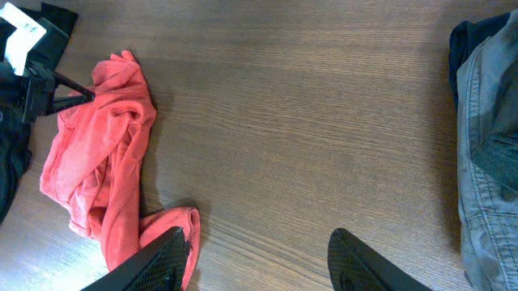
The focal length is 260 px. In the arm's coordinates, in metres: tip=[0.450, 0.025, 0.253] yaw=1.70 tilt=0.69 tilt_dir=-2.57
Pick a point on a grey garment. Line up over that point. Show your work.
Grey garment: pixel (488, 72)
Going straight down, the gripper lands at: (324, 207)
Error right in the image ≈ 0.158 m
Error up in the image ≈ 0.128 m
Image right, in the arm's axes = (cos(yaw), sin(yaw)) = (cos(1.70), sin(1.70)) = (-0.129, 0.992)
Image up, in the arm's axes = (-sin(yaw), cos(yaw)) = (-0.992, -0.129)
Move = error right * image right + error up * image up = 0.158 * (-0.129, 0.992) + 0.128 * (-0.992, -0.129) = (-0.147, 0.140) m
New position = tip + move = (0.450, 0.025) + (-0.147, 0.140) = (0.303, 0.165) m
Distance to move = sqrt((-0.147)^2 + 0.140^2) = 0.203 m
Lined up to begin with (within 0.02 m)? 0.203 >= 0.02, so no
